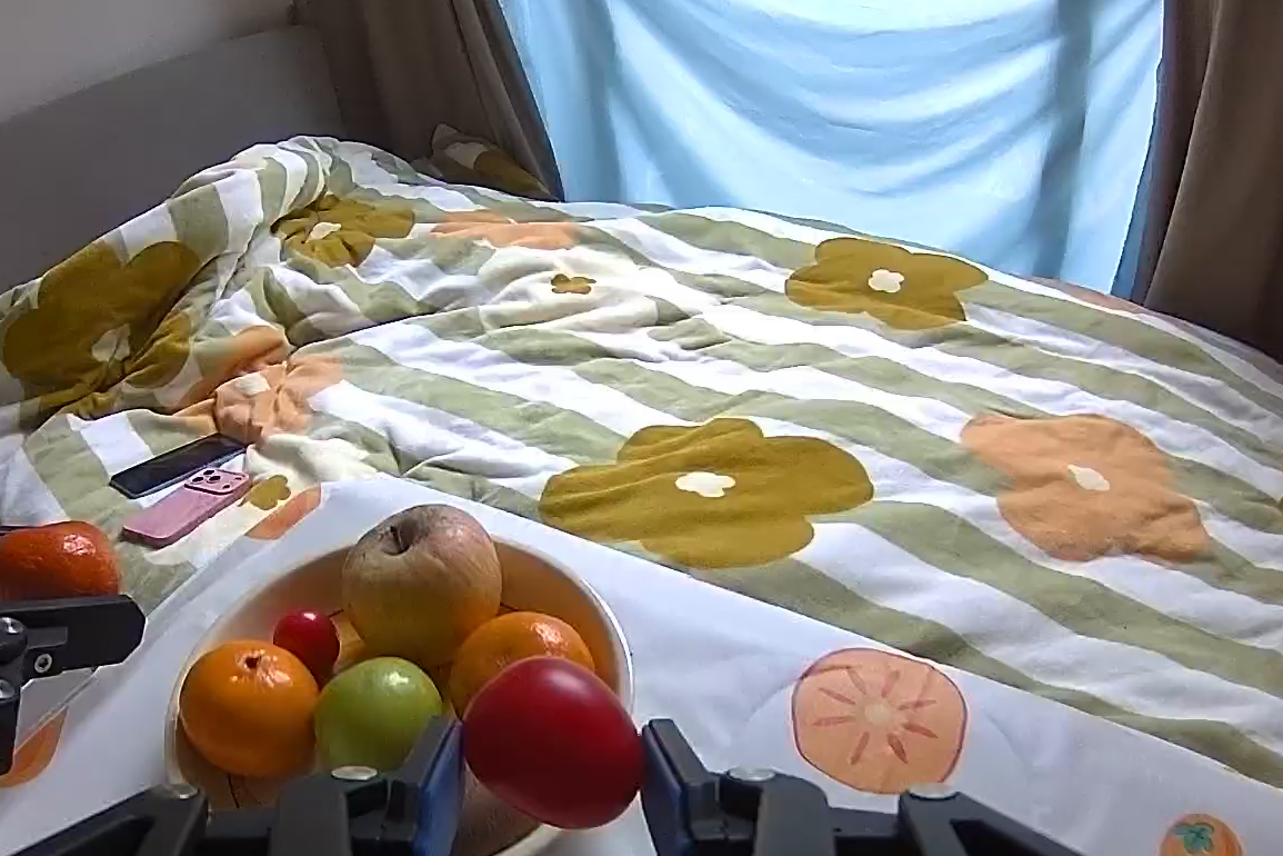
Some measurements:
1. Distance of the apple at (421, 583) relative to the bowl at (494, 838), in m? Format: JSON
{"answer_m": 0.11}
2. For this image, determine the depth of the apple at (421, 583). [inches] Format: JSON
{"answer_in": 13}
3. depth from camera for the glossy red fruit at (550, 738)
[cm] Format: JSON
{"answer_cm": 13}
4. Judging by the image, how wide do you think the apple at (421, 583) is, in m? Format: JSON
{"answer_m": 0.07}
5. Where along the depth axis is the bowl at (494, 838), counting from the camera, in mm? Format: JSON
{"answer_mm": 279}
